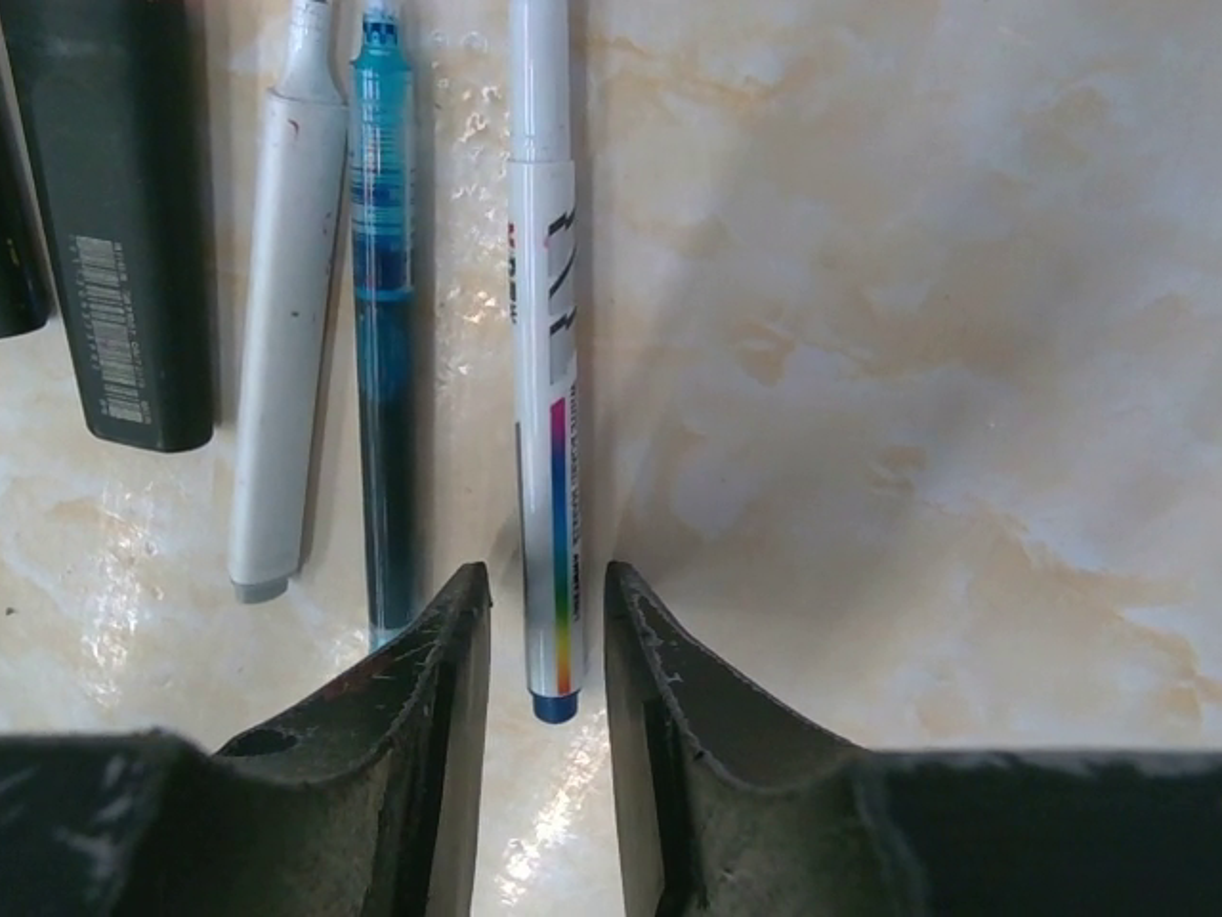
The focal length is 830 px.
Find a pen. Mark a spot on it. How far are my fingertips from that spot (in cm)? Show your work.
Where the fingertips would meet: at (549, 578), depth ≈ 14.9 cm
Pen: at (304, 119), depth ≈ 12.0 cm
Forward = object depth − fingertip depth = 12.0 − 14.9 = -2.9 cm
Right of the fingertips ≈ -3.5 cm
Down from the fingertips ≈ -7.1 cm
Straight-line distance = √(forward² + right² + down²) = √((-2.9)² + (-3.5)² + (-7.1)²) = 8.4 cm
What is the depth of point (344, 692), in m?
0.09
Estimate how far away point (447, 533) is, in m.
0.15
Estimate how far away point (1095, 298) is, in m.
0.12
